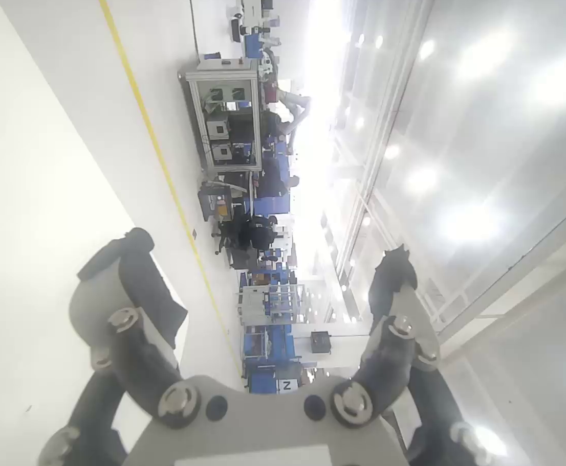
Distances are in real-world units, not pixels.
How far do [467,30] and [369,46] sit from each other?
1.988 meters

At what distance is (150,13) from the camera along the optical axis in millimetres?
2144

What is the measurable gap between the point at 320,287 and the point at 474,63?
15.772 ft

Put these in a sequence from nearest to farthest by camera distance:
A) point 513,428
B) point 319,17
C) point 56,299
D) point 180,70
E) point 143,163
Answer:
point 56,299 → point 143,163 → point 180,70 → point 513,428 → point 319,17

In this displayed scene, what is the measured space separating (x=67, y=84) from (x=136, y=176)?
0.648 m

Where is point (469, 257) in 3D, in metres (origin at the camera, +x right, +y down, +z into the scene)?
(2.654, 0.379, 3.399)

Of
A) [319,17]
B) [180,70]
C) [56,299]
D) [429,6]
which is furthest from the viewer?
[319,17]

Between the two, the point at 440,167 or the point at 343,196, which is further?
the point at 343,196

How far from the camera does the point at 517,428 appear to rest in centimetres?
313.5

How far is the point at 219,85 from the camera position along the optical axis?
9.327 feet

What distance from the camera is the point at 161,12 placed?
235.2cm

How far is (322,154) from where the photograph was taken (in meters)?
5.366

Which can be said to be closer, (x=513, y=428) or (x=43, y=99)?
(x=43, y=99)

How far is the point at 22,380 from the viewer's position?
27.7 centimetres

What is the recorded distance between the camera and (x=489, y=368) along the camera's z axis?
12.125 ft

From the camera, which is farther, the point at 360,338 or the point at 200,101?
the point at 360,338

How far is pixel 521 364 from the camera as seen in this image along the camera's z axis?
10.720ft

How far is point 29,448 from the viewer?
27.7 centimetres

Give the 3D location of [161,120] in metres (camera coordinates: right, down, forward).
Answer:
(-1.186, -1.075, 2.222)

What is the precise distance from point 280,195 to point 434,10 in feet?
11.132

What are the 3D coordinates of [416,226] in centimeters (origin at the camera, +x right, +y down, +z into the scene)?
(237.8, -9.6, 424.3)

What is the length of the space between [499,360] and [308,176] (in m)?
4.616

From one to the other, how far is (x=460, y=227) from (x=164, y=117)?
4.054 meters
